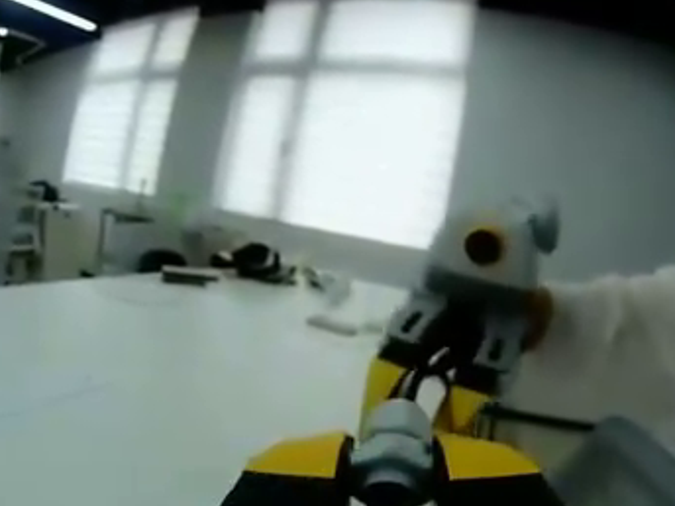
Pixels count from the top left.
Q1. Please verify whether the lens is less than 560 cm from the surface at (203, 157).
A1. yes

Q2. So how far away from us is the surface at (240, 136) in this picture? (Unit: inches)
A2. Approximately 112 in.

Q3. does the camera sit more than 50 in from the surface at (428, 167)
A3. yes

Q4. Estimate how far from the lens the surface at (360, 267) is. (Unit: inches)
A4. Roughly 101 in from the viewpoint.

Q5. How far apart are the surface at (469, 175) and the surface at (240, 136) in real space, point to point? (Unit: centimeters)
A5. roughly 161 cm

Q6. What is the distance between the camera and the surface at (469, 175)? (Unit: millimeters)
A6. Roughly 2314 mm.

